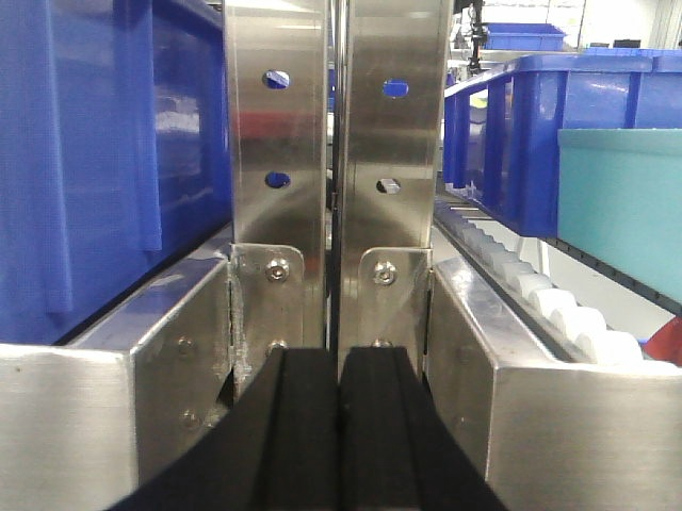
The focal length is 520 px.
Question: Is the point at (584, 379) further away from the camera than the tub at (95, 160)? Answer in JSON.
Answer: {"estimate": false}

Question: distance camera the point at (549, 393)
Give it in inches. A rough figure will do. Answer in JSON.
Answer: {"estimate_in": 6}

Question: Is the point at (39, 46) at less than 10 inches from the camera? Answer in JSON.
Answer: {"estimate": true}

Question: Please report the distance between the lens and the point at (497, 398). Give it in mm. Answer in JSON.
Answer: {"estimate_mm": 151}

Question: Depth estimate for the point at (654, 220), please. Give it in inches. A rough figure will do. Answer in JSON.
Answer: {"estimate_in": 14}

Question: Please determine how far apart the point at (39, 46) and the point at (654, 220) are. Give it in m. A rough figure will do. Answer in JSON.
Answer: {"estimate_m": 0.37}

